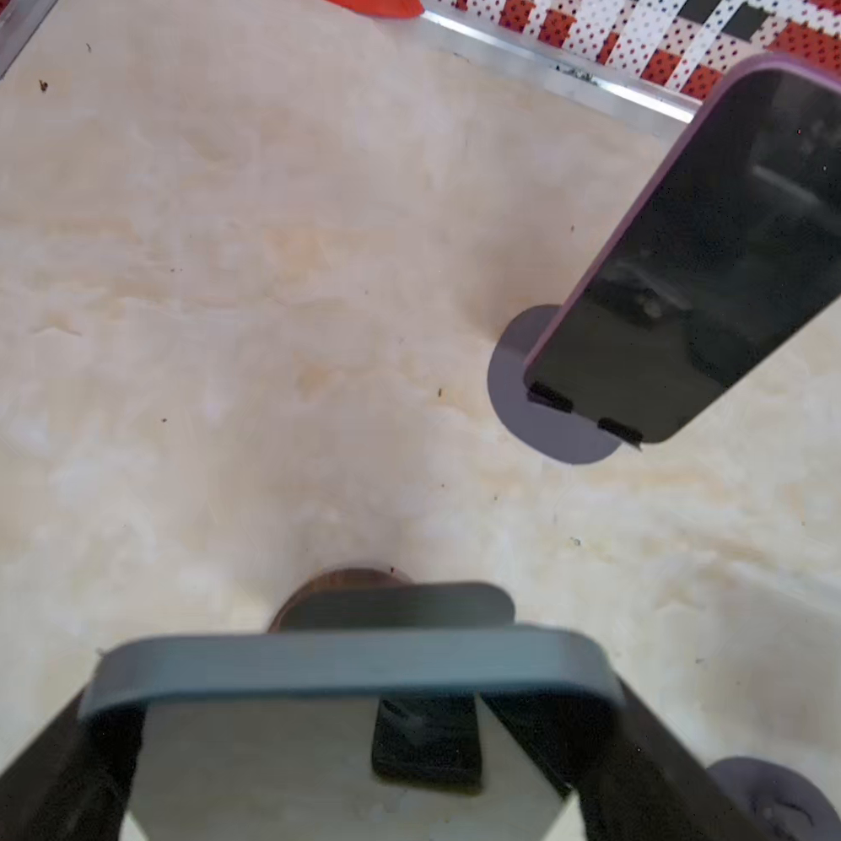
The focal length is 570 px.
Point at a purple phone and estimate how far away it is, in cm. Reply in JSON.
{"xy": [805, 174], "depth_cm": 16.7}
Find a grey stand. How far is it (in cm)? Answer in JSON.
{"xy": [557, 433], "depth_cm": 31.0}
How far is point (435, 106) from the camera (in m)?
0.368
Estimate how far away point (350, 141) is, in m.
0.355
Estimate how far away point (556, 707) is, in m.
0.079
